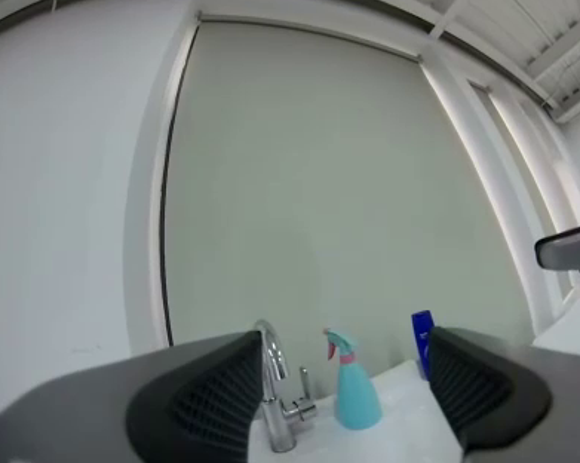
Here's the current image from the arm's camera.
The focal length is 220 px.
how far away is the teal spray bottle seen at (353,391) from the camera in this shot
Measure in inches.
14.2 inches

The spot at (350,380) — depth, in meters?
0.369 meters

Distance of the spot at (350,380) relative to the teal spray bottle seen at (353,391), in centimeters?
2.1 centimeters

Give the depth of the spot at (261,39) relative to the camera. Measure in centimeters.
91.7 centimeters

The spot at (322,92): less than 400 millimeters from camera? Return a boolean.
False

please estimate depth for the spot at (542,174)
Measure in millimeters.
1104 millimeters

